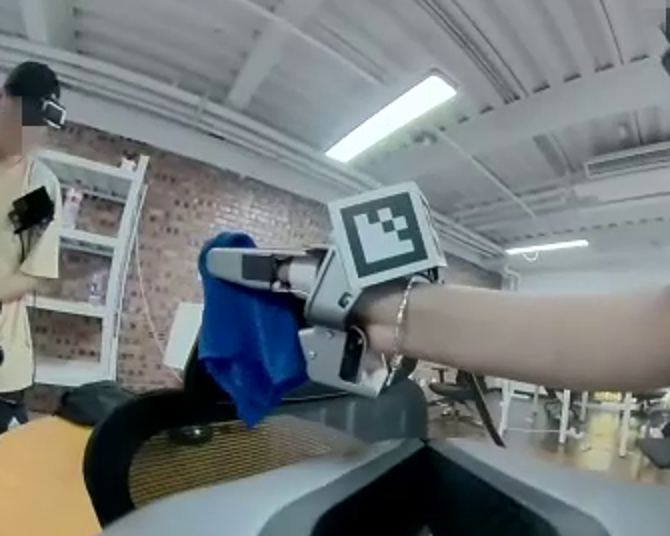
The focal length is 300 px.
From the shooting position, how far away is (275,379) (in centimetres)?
24.6

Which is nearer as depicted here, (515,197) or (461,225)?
(515,197)

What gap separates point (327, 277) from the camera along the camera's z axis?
0.702 ft

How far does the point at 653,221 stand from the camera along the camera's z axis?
2.594 meters

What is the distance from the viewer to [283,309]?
252mm

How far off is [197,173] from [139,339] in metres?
1.495

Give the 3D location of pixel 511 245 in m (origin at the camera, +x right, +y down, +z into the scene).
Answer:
(2.553, -0.370, 3.926)

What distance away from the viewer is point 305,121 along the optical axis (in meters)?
2.837

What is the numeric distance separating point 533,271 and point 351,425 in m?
4.826

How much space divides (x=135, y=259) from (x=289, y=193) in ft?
5.120

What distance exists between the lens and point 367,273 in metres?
0.201

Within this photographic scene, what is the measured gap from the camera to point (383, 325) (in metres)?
0.220

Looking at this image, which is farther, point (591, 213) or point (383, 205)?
point (591, 213)

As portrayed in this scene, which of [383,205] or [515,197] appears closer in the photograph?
[383,205]

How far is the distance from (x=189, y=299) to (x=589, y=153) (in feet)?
12.610

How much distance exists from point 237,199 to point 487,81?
238.2 cm

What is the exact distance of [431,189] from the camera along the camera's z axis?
346.7 cm

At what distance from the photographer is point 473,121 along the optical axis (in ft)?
7.543

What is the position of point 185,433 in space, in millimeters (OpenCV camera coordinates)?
(-159, 161, 282)

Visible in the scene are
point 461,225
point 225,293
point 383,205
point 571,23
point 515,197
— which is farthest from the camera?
point 461,225

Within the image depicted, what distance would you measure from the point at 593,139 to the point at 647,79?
846 millimetres

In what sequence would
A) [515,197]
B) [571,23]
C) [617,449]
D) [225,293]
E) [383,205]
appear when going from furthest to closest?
[515,197] → [617,449] → [571,23] → [225,293] → [383,205]

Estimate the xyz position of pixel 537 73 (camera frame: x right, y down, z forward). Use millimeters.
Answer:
(1342, -1443, 1634)
